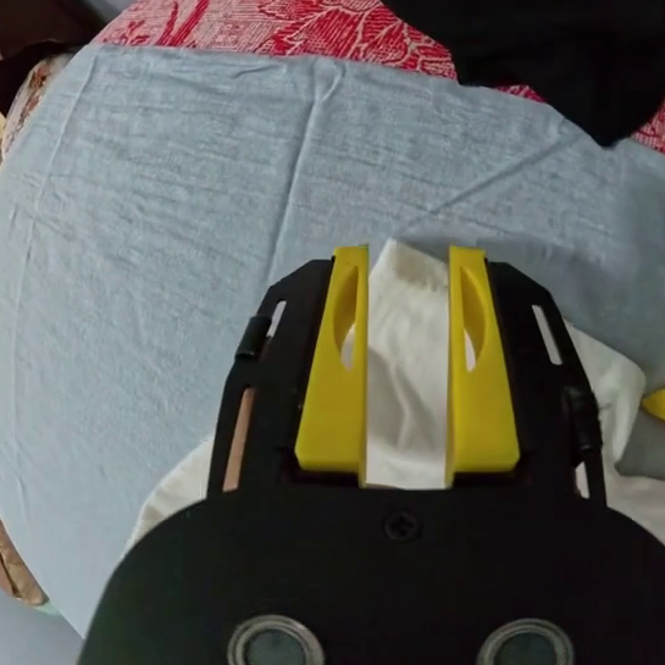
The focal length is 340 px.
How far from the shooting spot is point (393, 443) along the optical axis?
233 millimetres

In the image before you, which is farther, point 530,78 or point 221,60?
point 221,60

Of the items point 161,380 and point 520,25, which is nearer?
point 520,25

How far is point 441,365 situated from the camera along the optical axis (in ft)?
0.732

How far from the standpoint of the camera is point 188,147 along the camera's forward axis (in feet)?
0.815

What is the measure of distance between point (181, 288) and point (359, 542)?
0.817 feet

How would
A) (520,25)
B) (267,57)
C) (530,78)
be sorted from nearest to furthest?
(520,25) < (530,78) < (267,57)

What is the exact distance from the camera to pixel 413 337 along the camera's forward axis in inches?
8.87

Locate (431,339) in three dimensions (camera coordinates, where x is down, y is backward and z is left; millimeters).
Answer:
(6, -223, -65)

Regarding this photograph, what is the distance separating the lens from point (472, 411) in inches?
2.79

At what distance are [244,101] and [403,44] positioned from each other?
140mm

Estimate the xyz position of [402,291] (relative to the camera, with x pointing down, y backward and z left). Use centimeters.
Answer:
(-2.7, -22.4, -4.6)

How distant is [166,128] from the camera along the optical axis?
25.2cm

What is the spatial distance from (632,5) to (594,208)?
174 mm

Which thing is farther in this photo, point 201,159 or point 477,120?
point 201,159

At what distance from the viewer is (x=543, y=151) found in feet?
0.630

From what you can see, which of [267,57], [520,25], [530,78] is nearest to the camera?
[520,25]

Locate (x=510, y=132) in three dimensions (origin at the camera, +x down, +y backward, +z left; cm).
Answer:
(-14.4, -19.6, -12.7)

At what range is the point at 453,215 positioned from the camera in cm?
21.2

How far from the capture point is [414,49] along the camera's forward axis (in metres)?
0.203

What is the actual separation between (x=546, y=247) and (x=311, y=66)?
0.763 feet

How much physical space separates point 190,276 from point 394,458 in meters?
0.199

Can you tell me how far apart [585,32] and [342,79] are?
0.191m
